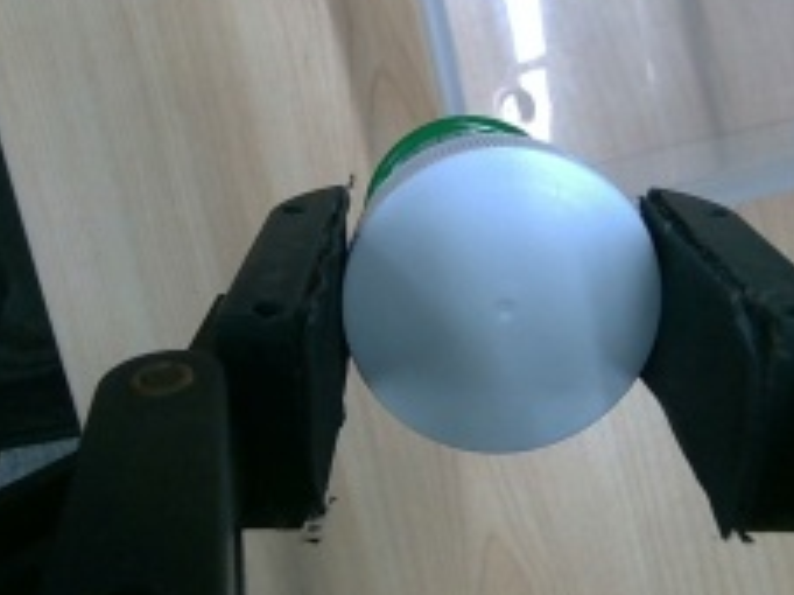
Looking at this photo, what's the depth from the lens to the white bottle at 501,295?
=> Around 9 centimetres.
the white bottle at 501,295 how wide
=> 4 centimetres wide.
